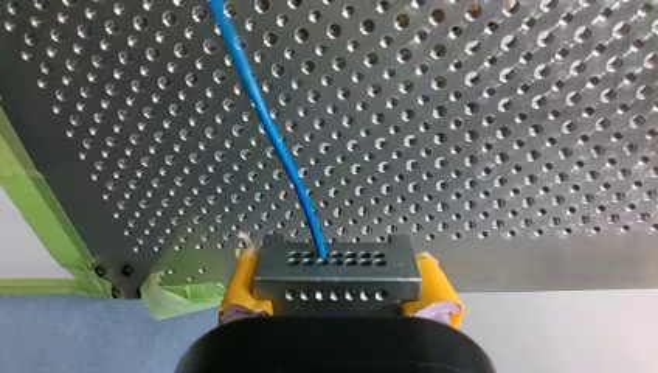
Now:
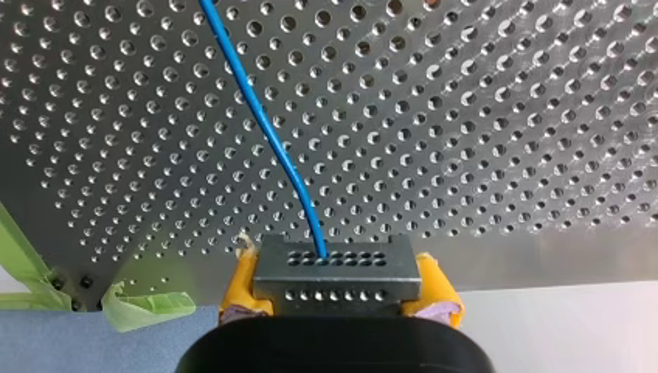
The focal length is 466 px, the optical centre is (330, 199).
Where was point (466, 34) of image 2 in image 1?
[470, 48]
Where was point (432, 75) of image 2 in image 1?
[437, 85]
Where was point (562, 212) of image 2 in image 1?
[563, 219]
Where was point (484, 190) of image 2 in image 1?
[487, 195]
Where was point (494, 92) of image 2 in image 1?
[497, 103]
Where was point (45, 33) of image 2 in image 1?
[78, 39]
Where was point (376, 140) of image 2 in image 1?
[383, 146]
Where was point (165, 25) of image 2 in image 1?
[188, 34]
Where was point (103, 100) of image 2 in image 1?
[129, 102]
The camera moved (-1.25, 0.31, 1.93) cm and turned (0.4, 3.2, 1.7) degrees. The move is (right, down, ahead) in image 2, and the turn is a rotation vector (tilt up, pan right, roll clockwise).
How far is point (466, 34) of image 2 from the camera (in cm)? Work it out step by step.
Same point in image 1: (470, 48)
Lens distortion: small
Without the rotation = (470, 48) rotated by (-0.4, -3.2, -1.7) degrees = (437, 50)
Shift in x = 437 - 466 = -29 px
Pixels from centre = 437 - 330 = 107 px
Depth = (focal length * move right - pixels from centre * move ahead) / shift = (466 * (-1.25) - 107 * 1.93) / (-29) = (-582.5 - 206.51) / (-29) = -789.01 / (-29) = 27.2 cm
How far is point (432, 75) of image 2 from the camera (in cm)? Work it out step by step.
Same point in image 1: (437, 85)
Lens distortion: small
Without the rotation = (437, 85) rotated by (-0.4, -3.2, -1.7) degrees = (406, 87)
Shift in x = 406 - 432 = -26 px
Pixels from centre = 406 - 330 = 76 px
Depth = (focal length * move right - pixels from centre * move ahead) / shift = (466 * (-1.25) - 76 * 1.93) / (-26) = (-582.5 - 146.68) / (-26) = -729.18 / (-26) = 28.0 cm
